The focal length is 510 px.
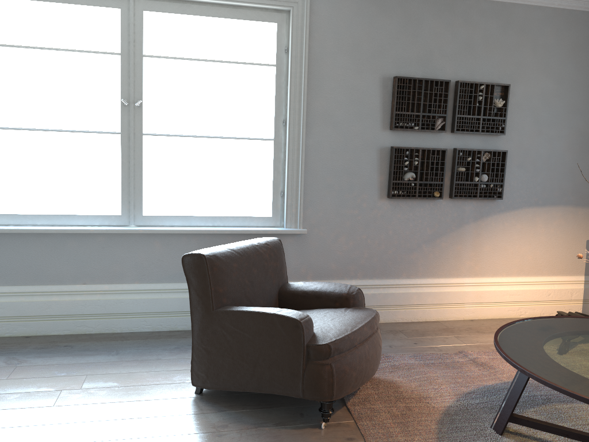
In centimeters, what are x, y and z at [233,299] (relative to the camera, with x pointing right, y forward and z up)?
(-33, 278, -45)

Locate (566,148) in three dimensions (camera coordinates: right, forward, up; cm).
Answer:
(237, 444, 61)

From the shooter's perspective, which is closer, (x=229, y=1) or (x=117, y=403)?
(x=117, y=403)

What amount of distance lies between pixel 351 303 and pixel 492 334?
1624 millimetres

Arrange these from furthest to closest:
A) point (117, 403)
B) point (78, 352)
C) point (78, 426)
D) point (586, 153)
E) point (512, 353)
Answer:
point (586, 153) > point (78, 352) > point (117, 403) > point (78, 426) > point (512, 353)

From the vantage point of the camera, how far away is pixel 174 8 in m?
3.68

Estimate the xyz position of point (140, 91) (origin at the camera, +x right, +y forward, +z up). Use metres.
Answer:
(-1.11, 3.69, 0.91)

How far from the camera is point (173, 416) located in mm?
2547

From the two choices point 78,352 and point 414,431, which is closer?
point 414,431

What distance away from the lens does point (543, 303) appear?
14.8ft

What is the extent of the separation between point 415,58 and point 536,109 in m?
1.19

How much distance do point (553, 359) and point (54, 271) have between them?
320 cm

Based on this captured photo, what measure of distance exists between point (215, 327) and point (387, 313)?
1962mm

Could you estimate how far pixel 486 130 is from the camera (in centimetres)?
425

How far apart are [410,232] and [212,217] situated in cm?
163

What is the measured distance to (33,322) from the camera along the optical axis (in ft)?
11.9

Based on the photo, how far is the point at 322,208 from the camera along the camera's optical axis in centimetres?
404

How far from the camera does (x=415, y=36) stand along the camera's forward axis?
4.04 m

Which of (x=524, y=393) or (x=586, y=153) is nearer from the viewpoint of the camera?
(x=524, y=393)

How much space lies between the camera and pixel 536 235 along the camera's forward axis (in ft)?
14.7

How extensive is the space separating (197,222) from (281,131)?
37.4 inches

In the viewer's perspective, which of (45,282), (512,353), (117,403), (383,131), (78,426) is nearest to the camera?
(512,353)

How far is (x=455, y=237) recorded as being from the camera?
4.31m
